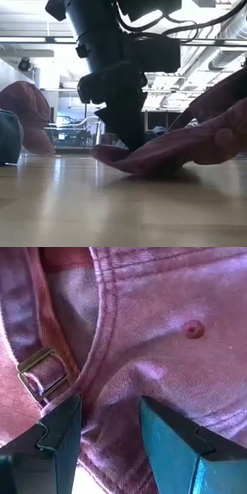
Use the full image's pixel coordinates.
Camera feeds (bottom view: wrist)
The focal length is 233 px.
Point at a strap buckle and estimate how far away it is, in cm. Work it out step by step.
Location: (42, 373)
Edges: (26, 387), (61, 360)
Apparent span = sqrt((61 - 26)^2 + (387 - 360)^2) = 44 px
True span: about 2.3 cm
Depth = focal length * true span / apparent span = 233 * 2.3 / 44 = 12.2 cm
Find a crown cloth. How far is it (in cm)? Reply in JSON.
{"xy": [110, 433], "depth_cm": 11.9}
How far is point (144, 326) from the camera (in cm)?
11.7
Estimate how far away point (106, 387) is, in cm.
11.9
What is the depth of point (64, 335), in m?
0.131
